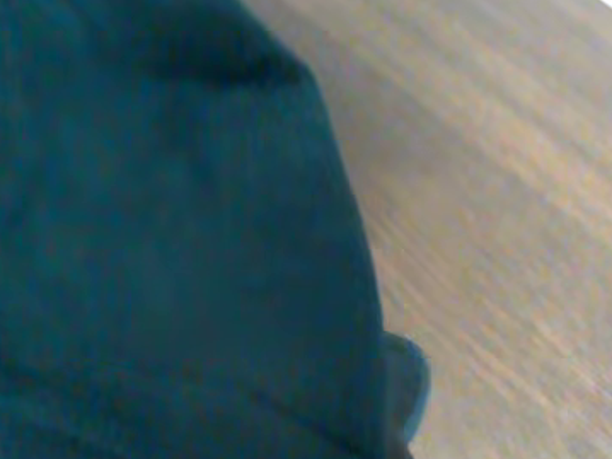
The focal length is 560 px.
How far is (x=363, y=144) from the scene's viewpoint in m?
0.296

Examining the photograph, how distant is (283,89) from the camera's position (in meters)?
0.303

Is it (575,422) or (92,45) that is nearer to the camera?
(575,422)

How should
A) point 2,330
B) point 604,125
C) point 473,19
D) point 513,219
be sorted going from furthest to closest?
point 473,19
point 604,125
point 513,219
point 2,330

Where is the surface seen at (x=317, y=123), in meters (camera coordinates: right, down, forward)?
(0.007, -0.056, 0.296)

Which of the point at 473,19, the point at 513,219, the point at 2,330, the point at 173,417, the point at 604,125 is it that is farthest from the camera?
the point at 473,19

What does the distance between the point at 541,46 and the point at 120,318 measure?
0.282 m

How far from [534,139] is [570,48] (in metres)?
0.073

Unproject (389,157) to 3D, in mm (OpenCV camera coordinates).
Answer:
(45, -38, 294)

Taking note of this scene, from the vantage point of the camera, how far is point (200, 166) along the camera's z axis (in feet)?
0.920

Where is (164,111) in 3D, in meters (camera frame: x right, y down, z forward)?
(-0.072, -0.061, 0.291)

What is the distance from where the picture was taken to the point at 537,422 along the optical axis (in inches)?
9.89

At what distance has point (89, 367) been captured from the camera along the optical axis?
250 millimetres

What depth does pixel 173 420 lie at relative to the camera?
0.777ft

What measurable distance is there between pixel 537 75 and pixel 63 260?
27.6cm

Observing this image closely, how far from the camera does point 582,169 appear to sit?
298 mm

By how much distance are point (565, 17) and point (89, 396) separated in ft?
1.117

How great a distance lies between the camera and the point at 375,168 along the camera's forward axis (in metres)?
0.291

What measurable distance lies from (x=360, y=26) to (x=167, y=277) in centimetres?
18.1

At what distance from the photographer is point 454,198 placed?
0.288 metres

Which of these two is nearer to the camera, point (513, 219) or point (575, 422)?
point (575, 422)

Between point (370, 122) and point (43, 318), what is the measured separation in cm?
18.8

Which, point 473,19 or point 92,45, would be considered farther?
point 473,19
